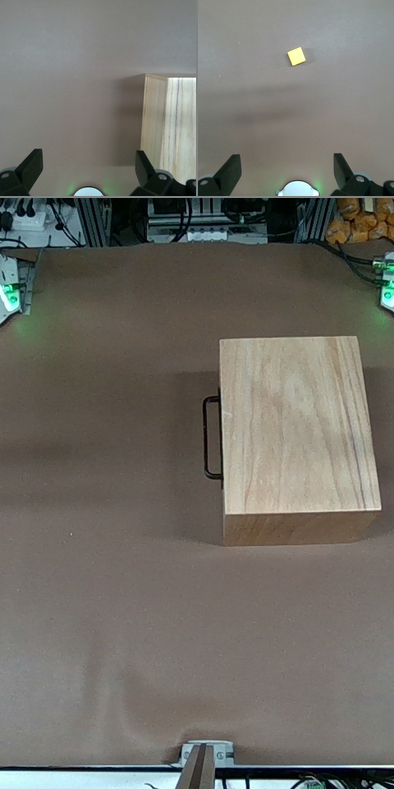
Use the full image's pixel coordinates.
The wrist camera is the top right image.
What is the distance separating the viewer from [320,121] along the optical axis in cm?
64.9

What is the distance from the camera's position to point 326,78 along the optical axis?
23.85 inches

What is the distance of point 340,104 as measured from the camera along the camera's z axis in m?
0.627

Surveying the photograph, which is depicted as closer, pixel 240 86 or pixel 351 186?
pixel 351 186

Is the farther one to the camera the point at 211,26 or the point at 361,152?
the point at 361,152

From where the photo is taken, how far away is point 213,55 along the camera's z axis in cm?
60.7

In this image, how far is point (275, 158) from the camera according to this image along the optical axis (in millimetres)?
700

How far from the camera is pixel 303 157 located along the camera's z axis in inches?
27.26

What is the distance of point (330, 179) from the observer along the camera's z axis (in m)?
0.711

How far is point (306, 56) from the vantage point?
0.591 m

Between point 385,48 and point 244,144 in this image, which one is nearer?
point 385,48

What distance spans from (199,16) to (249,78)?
0.286 m

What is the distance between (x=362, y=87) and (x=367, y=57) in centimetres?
11.2

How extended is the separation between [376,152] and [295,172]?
368 millimetres

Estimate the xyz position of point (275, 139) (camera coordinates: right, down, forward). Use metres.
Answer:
(-0.086, 0.178, 0.678)

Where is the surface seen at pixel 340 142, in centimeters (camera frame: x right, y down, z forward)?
(19.0, 18.8, 66.6)

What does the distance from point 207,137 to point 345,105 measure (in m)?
0.610

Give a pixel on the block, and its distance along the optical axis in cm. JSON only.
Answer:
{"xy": [296, 56], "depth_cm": 55.6}
